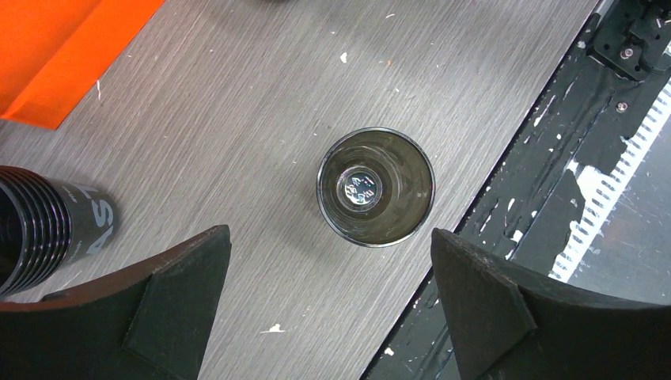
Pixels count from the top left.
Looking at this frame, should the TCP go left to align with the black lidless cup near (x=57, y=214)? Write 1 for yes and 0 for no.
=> 1
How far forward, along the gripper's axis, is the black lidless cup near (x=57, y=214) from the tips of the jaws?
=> Looks like 0.053 m.
